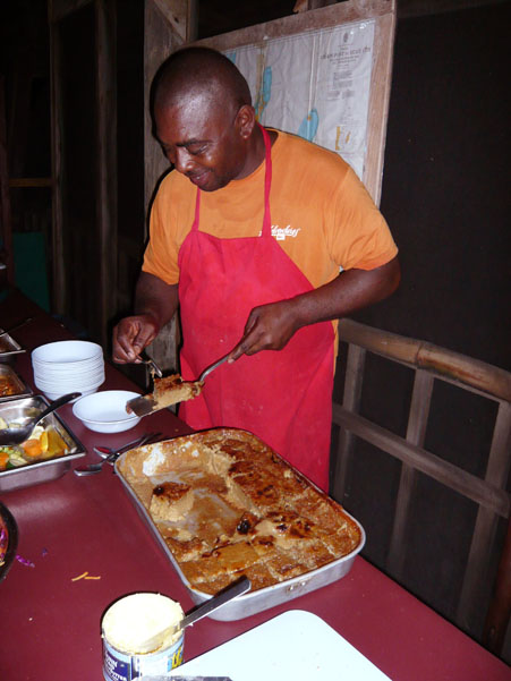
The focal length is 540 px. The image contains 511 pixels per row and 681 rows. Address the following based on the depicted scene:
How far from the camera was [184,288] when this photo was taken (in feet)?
7.79

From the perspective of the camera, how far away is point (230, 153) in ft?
6.55

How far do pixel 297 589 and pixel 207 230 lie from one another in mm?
1504

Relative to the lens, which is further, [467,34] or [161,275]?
[161,275]

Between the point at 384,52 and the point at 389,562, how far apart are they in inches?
92.1

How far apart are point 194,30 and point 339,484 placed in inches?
112

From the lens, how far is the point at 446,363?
2262 mm

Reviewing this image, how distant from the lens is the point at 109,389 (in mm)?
2252

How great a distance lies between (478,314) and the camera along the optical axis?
84.4 inches

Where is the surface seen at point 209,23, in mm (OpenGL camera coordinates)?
(-284, 1940, -3324)

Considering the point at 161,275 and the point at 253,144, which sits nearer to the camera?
the point at 253,144

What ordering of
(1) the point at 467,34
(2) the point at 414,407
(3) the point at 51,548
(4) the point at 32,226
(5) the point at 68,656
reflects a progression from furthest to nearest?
(4) the point at 32,226
(2) the point at 414,407
(1) the point at 467,34
(3) the point at 51,548
(5) the point at 68,656

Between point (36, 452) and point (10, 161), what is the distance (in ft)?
17.7

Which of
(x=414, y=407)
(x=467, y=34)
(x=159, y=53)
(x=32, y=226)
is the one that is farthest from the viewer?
(x=32, y=226)

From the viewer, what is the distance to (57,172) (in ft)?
17.7

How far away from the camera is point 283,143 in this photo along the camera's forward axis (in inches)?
86.7

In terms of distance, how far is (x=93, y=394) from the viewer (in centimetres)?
200

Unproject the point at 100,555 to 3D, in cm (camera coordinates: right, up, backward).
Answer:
(-37, -51, -129)

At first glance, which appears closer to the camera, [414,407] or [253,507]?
[253,507]

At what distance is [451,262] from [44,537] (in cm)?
177

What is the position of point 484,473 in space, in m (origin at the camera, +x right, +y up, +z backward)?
(0.94, -0.55, -2.24)

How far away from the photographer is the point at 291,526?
1.33 meters

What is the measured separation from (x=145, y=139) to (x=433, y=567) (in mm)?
3130
